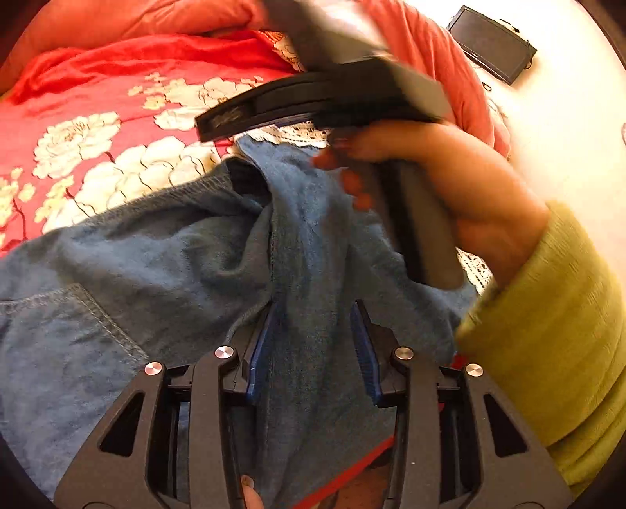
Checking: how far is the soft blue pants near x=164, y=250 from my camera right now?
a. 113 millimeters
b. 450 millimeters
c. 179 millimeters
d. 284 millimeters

a

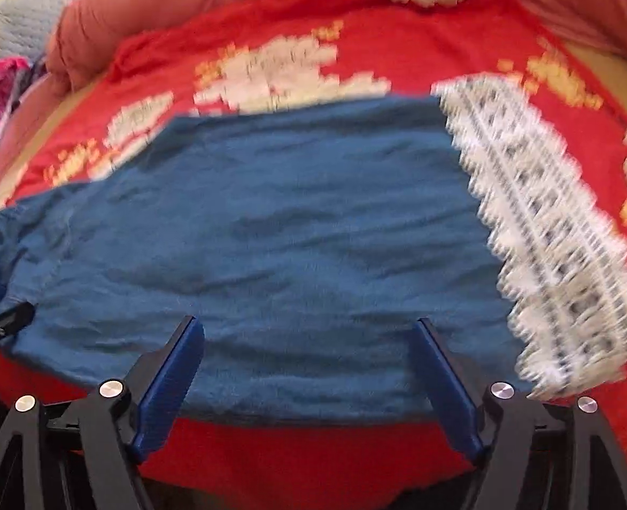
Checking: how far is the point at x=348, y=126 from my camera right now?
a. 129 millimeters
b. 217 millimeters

b

